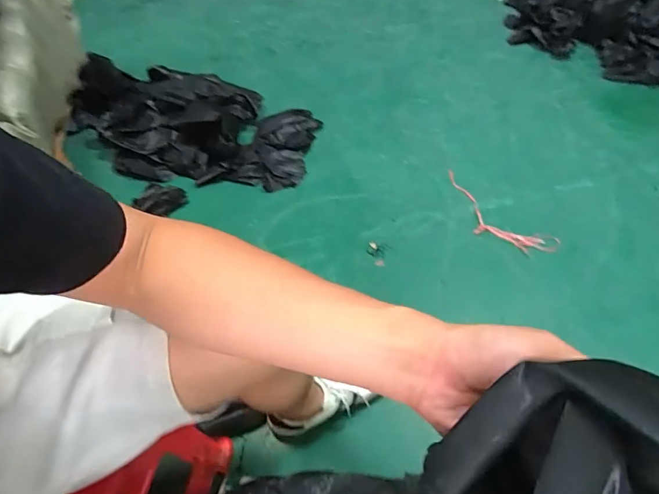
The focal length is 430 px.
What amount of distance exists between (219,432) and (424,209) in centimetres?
72.7

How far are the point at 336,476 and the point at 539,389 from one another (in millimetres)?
459

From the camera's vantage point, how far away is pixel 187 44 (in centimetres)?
181.6

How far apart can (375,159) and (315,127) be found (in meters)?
0.247

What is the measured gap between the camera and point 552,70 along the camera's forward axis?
1511 millimetres

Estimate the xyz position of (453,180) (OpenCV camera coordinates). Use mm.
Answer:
(368, -196, 1222)

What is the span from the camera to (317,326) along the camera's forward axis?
11.71 inches

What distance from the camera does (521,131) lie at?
1.312 meters

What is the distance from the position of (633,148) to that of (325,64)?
1094mm

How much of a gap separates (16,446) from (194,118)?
1020 millimetres

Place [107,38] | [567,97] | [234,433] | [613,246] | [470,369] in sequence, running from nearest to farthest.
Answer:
[470,369], [234,433], [613,246], [567,97], [107,38]

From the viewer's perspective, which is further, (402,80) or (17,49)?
(402,80)

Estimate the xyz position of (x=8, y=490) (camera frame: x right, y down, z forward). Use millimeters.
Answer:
(-282, 215, 413)

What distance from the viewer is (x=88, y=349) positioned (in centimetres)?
40.9

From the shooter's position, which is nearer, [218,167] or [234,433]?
[234,433]

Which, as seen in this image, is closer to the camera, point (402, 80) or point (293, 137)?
point (293, 137)

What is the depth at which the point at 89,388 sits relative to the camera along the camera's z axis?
0.410 m

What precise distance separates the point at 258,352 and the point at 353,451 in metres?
0.603

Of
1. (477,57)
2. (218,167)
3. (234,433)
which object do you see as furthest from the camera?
(477,57)

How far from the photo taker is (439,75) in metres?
1.483

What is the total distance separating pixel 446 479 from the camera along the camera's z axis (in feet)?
0.696

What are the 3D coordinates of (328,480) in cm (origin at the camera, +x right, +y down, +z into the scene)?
(0.0, 30.9, 57.5)

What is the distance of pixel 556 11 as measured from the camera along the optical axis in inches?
63.33
